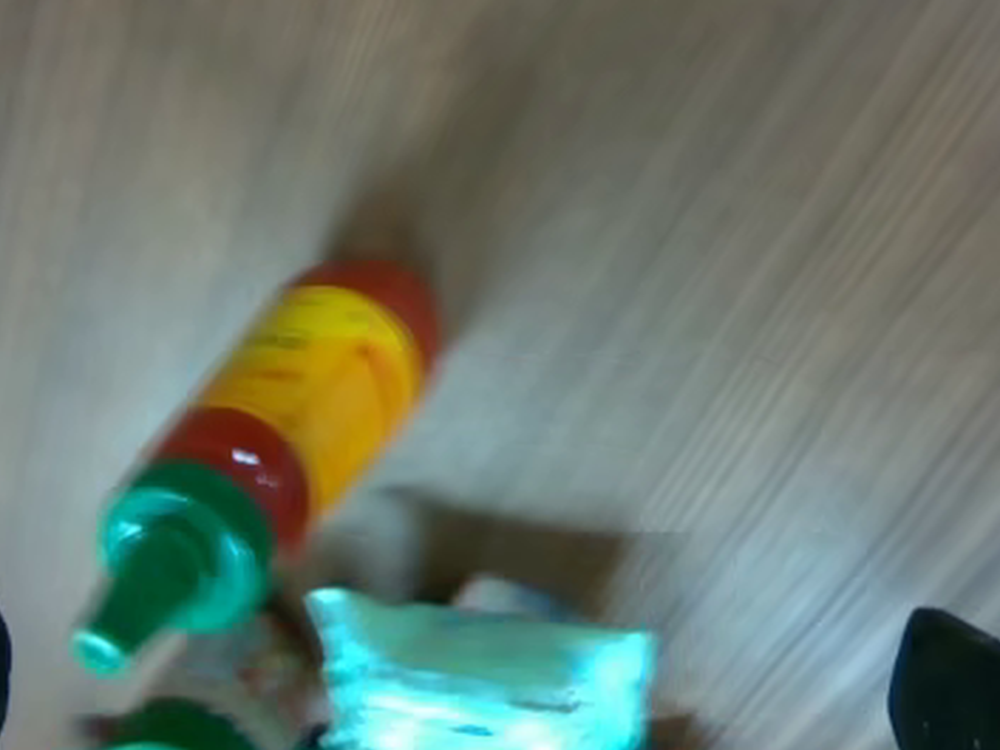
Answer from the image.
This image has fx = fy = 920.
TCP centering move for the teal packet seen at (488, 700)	1.2 cm to the right, 18.4 cm down
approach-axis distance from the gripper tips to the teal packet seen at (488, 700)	16.3 cm
